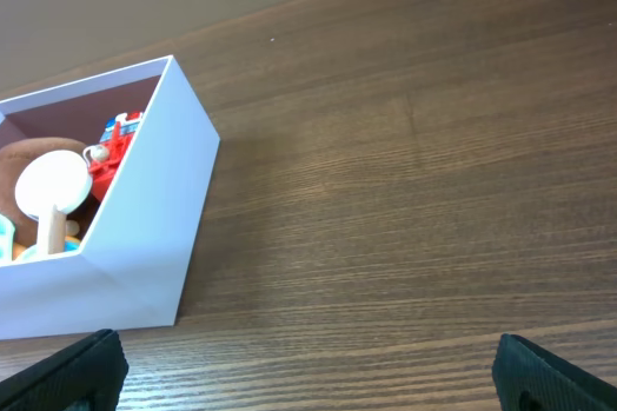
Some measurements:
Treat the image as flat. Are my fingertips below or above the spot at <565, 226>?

below

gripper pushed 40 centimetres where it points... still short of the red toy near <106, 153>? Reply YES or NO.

NO

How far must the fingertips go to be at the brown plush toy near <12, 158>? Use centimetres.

28.5

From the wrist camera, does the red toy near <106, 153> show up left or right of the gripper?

left

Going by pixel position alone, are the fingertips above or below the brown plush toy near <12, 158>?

below

